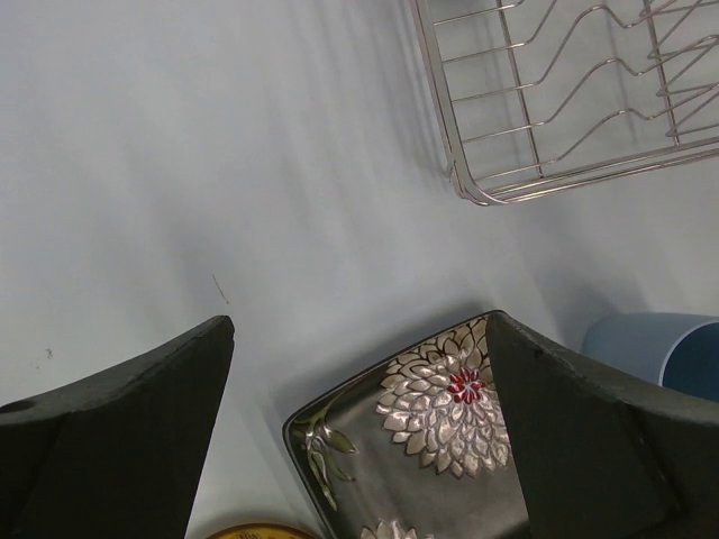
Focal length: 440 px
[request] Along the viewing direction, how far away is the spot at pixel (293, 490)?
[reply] About 34.5 centimeters.
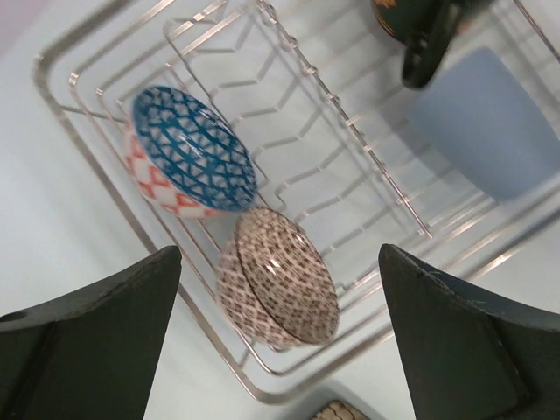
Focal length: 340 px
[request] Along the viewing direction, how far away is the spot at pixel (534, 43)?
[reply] About 33.3 centimeters.
